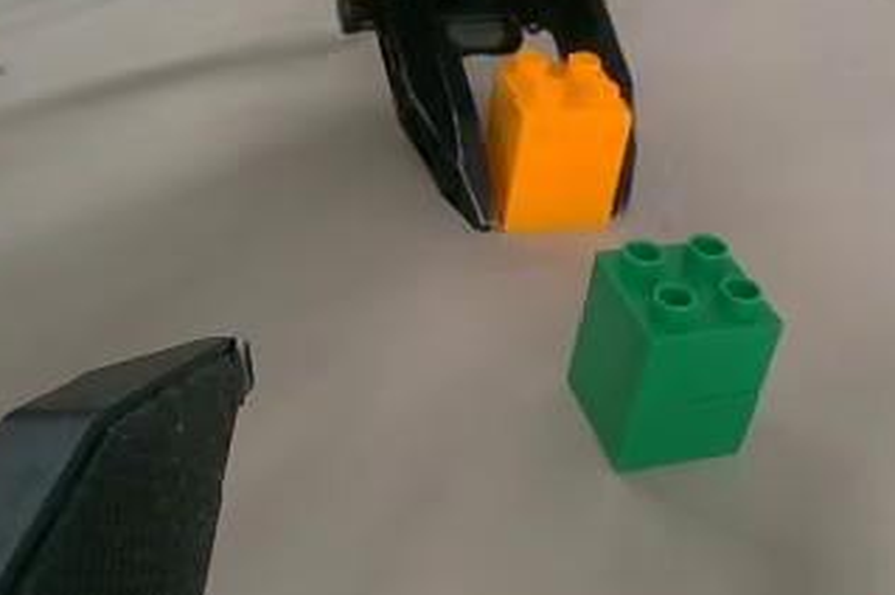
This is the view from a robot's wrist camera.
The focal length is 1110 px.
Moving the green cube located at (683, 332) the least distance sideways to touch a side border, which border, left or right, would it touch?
Right
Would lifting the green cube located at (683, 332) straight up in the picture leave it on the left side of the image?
No
